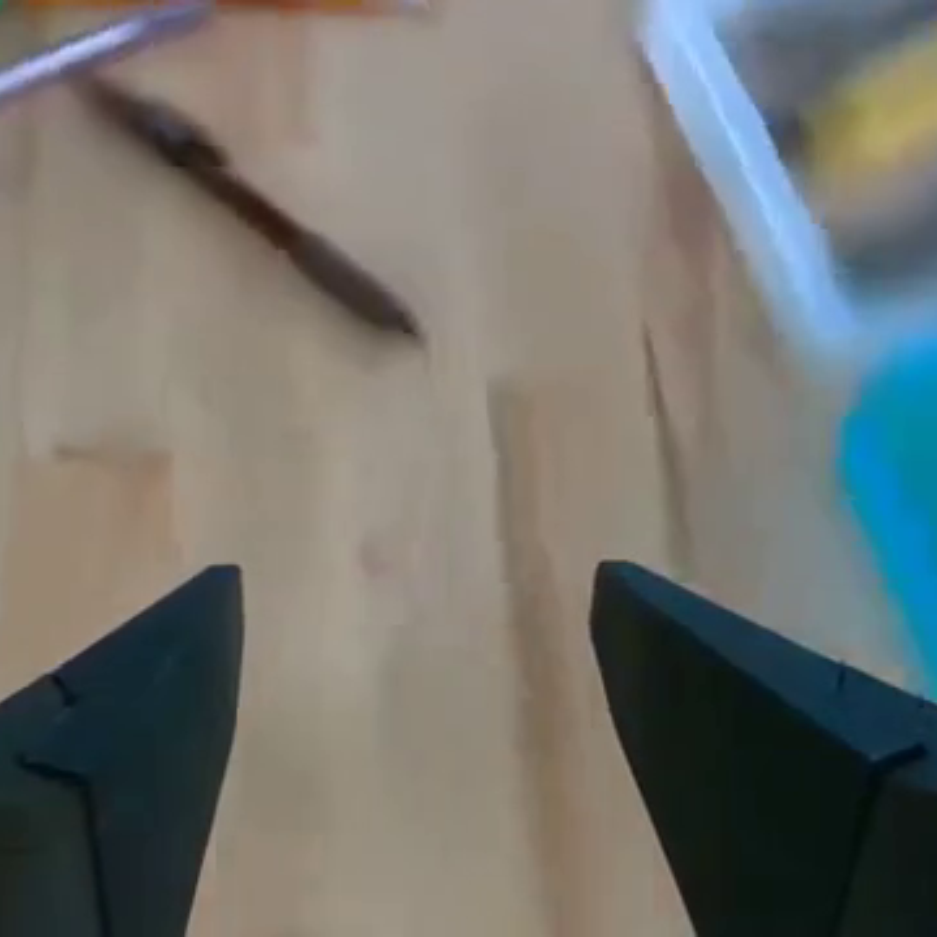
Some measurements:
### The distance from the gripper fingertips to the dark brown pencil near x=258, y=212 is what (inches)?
6.4

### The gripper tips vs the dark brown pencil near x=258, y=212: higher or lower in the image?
lower

